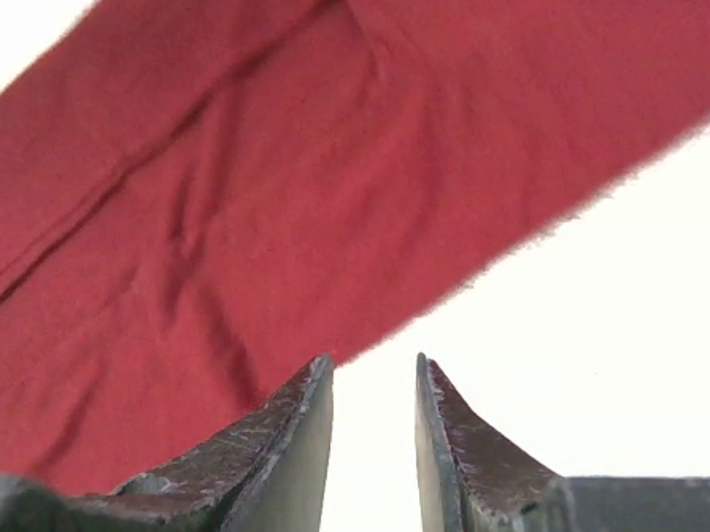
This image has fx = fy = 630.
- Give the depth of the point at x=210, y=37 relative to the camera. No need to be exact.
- 36 centimeters
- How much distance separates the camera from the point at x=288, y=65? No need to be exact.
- 34 centimeters
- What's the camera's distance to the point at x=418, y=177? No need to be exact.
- 32 centimeters
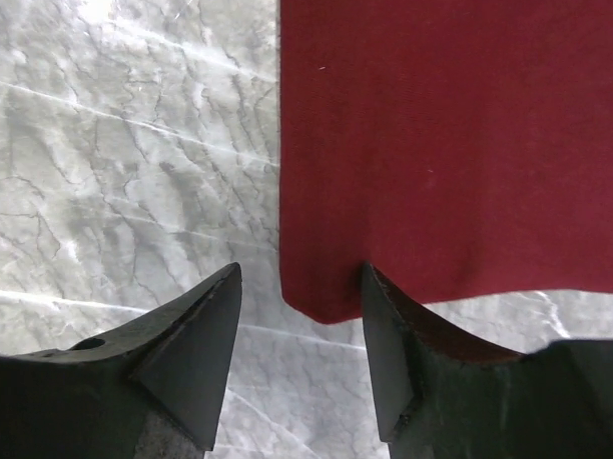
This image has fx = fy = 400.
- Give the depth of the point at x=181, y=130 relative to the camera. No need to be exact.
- 14 centimeters
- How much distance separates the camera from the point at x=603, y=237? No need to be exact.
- 17 centimeters
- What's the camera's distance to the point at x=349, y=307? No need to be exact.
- 17 centimeters
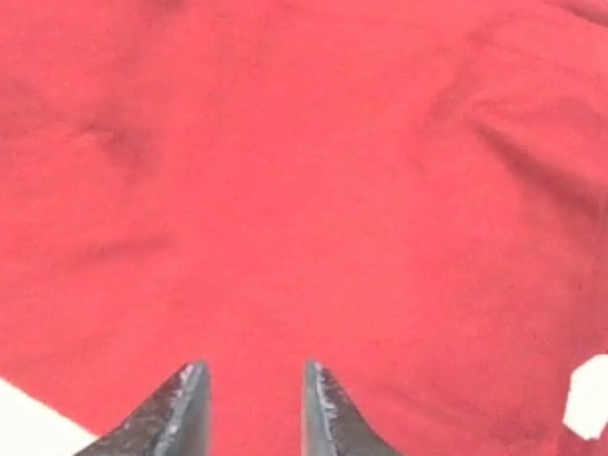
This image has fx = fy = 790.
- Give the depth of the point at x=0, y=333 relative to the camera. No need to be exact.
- 31 centimeters
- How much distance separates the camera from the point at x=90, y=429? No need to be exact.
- 31 centimeters
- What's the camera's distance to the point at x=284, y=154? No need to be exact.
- 32 centimeters
